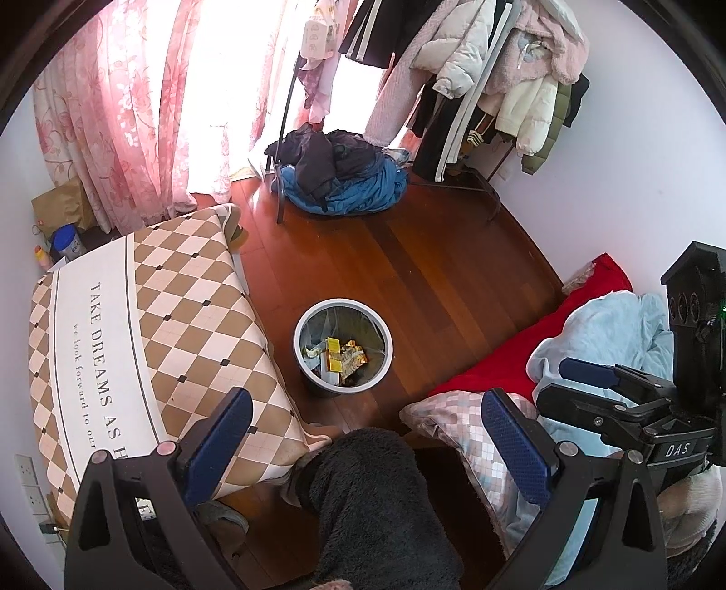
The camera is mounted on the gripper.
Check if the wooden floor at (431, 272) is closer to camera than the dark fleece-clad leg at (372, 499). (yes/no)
no
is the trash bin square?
no, it's round
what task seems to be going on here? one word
tidying
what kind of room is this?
looks like a bedroom
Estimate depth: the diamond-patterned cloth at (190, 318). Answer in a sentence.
It's roughly 429 millimetres from the lens.
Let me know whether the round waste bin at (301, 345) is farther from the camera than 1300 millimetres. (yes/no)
no
